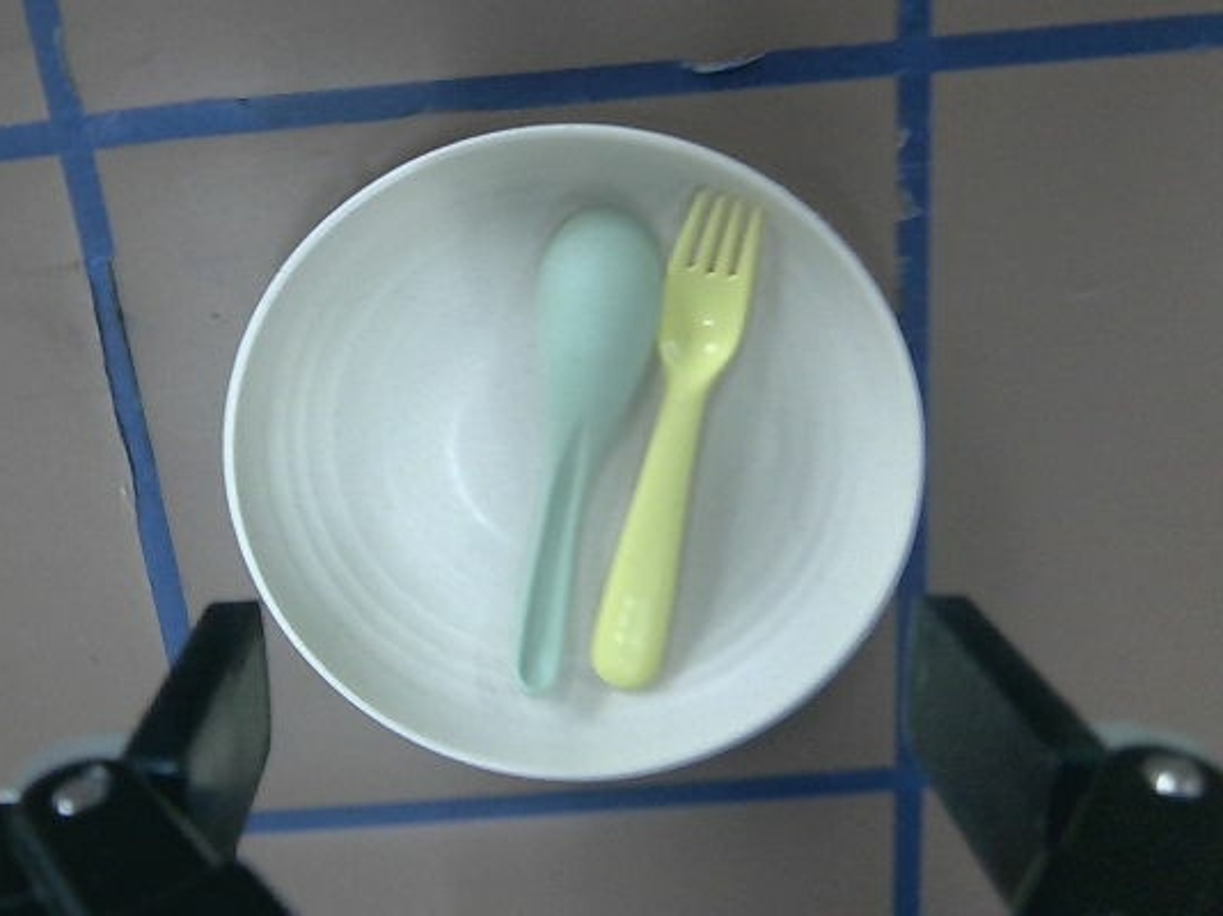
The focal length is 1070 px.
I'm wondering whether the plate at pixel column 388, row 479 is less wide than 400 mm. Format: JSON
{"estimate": true}
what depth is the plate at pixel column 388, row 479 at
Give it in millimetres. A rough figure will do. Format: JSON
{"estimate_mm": 335}
